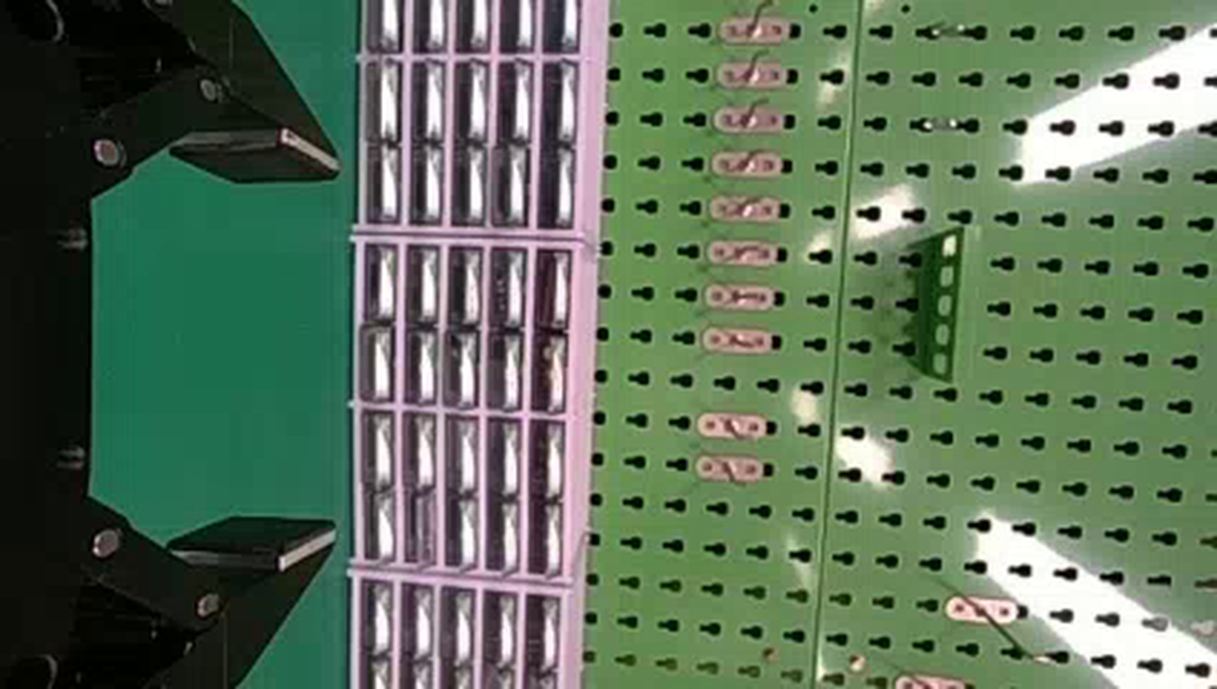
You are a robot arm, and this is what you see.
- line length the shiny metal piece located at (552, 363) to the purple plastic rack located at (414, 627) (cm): 29.8
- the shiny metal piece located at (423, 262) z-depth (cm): 58.5
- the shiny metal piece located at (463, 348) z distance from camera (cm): 58.1
